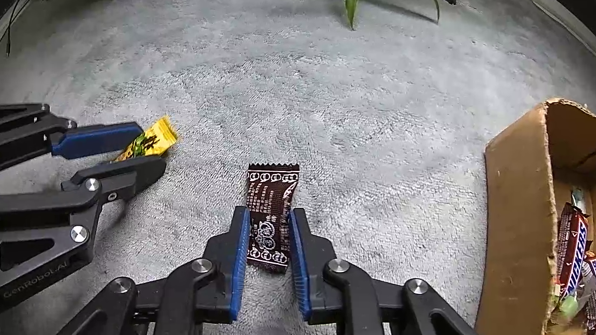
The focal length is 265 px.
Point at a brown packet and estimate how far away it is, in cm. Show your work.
Pixel: (271, 212)
Opposite edges: (261, 264), (274, 163)
Span in pixels = √((274 - 261)² + (264 - 163)²) = 102 px
True span ≈ 5.1 cm
Depth = focal length · true span / span in pixels = 265 · 5.1 / 102 = 13.2 cm
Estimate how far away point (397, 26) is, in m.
0.176
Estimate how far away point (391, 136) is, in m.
0.141
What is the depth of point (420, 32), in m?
0.171
